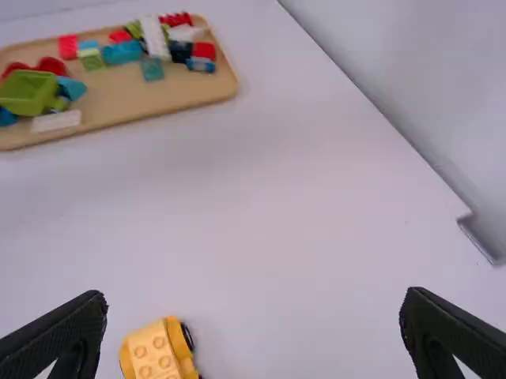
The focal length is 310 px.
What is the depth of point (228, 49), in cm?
57.6
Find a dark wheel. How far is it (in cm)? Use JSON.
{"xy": [188, 339], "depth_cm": 28.1}
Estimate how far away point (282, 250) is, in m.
0.351
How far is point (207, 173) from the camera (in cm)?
41.1
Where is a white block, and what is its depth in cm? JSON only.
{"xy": [46, 122], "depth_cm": 43.8}
